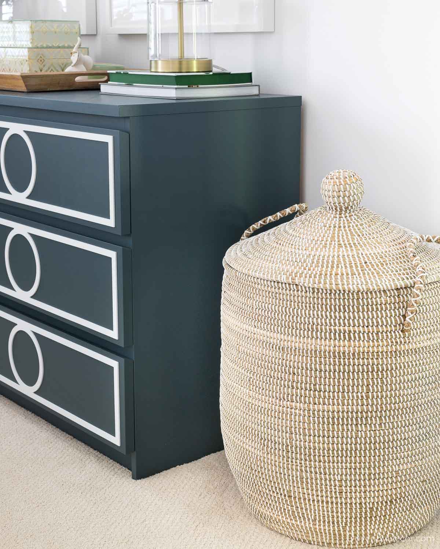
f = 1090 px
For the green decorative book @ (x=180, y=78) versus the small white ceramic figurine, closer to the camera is the green decorative book.
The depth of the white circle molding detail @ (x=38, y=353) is 2.5 metres.
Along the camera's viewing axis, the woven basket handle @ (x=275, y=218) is 2.3 metres out.
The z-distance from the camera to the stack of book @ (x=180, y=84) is 2.3 metres.
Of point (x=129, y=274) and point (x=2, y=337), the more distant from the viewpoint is point (x=2, y=337).
